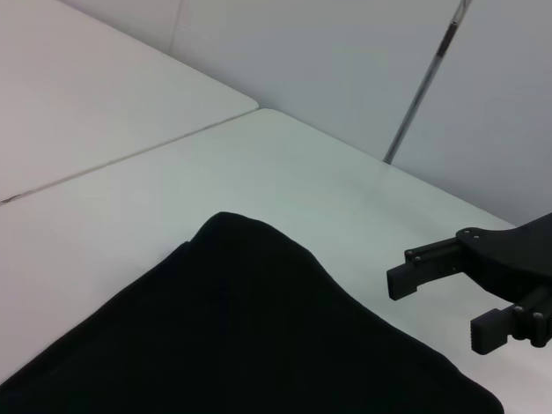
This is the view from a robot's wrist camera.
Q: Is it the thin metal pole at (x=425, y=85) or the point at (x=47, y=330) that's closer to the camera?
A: I'd say the point at (x=47, y=330).
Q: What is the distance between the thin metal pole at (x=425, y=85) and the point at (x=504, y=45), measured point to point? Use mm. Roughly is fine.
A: It's about 103mm.
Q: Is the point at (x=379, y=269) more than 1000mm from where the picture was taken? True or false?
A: false
